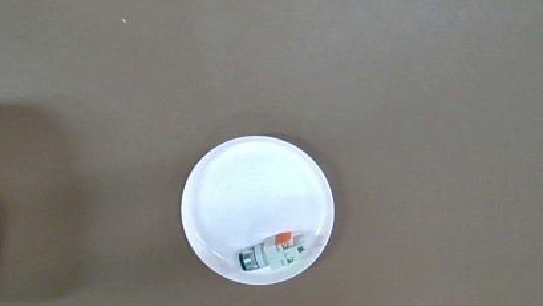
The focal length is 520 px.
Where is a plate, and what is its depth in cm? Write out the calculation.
Position in the image: (256, 188)
Edges: (181, 210), (333, 210)
Size in pixels = 333 - 181 = 152 px
Real size: about 18.4 cm
Distance from the camera = focal length * real size / size in pixels = 520 * 18.4 / 152 = 62.9 cm
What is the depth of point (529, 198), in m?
0.616
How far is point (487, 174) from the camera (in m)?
0.614
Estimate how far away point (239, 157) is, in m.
0.618
